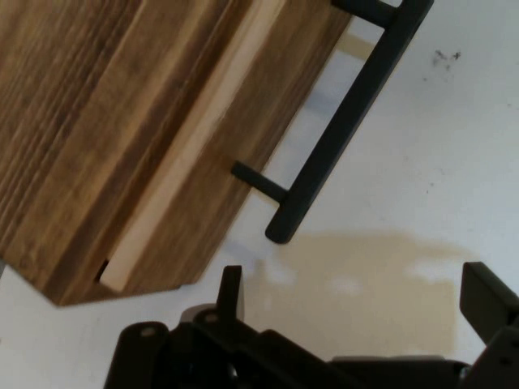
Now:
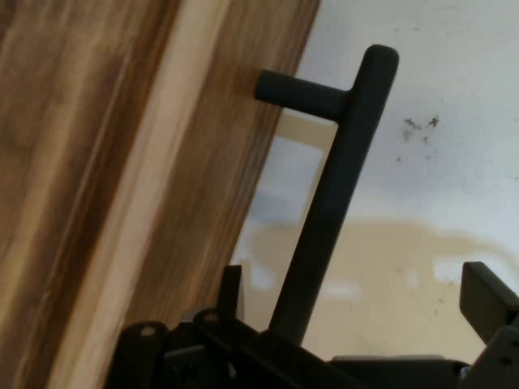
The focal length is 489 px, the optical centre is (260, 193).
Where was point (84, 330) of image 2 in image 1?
[199, 116]
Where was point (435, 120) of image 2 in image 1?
[458, 54]
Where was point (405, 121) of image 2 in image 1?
[436, 51]
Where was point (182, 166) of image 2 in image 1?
[279, 26]
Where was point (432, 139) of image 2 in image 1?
[452, 69]
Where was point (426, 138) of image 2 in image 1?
[448, 66]
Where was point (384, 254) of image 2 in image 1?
[397, 147]
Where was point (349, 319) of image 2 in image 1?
[360, 189]
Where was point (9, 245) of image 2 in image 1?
[167, 50]
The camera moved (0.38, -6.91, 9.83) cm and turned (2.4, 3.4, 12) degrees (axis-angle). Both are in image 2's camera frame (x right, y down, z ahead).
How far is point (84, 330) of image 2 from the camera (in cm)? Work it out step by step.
Match in image 1: (199, 116)
Lens distortion: small
With the camera's turn undone = (199, 116) rotated by (-2.4, -3.4, -12) degrees = (157, 153)
Disparity in y = 153 − 330 = -177 px
Pixels from centre = 153 − 193 = -40 px
Depth = (focal length × move down − pixels from centre × move ahead) / disparity = (489 × (-6.91) − (-40) × 9.83) / (-177) = (-3378.99 − (-393.2)) / (-177) = -2985.79 / (-177) = 16.9 cm
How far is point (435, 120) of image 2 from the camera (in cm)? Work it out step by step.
Match in image 1: (458, 54)
Lens distortion: small
With the camera's turn undone = (458, 54) rotated by (-2.4, -3.4, -12) degrees = (393, 45)
Disparity in y = 45 − 120 = -75 px
Pixels from centre = 45 − 193 = -148 px
Depth = (focal length × move down − pixels from centre × move ahead) / disparity = (489 × (-6.91) − (-148) × 9.83) / (-75) = (-3378.99 − (-1454.84)) / (-75) = -1924.15 / (-75) = 25.7 cm
